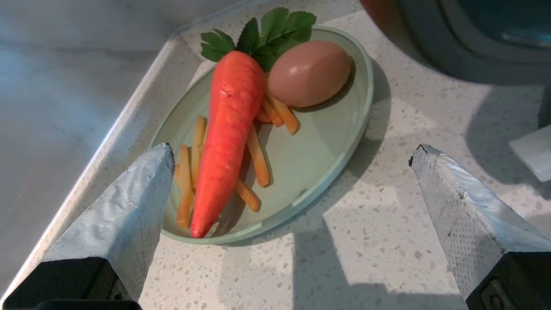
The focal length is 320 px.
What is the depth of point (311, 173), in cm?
20.7
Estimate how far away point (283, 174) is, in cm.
22.0
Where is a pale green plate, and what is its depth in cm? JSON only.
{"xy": [308, 154], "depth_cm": 21.8}
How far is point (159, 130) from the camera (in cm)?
30.2
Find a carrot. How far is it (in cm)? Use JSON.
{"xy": [237, 88], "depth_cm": 23.3}
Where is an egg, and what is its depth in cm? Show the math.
Position in the image: (308, 76)
Opposite edges: (271, 93), (347, 54)
Apparent size = sqrt((347 - 271)^2 + (93 - 54)^2) = 85 px
Real size: about 5.9 cm
Distance from the camera = focal length * real size / apparent size = 320 * 5.9 / 85 = 22.2 cm
